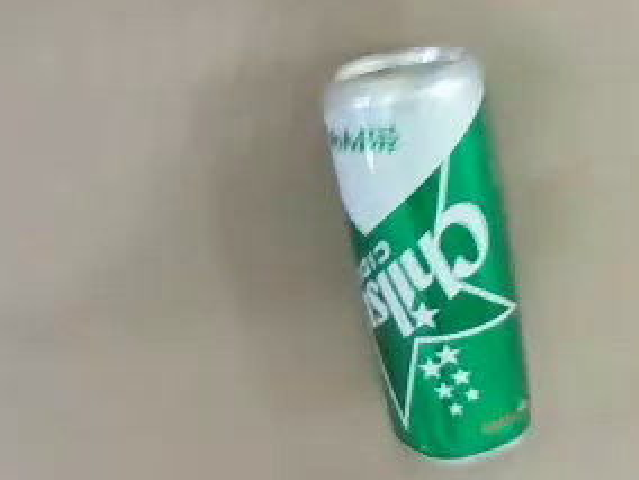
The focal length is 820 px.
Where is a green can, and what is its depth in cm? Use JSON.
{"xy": [424, 262], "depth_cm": 24.2}
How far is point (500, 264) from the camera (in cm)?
24.9
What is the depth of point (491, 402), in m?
0.263
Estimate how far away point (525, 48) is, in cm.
26.1
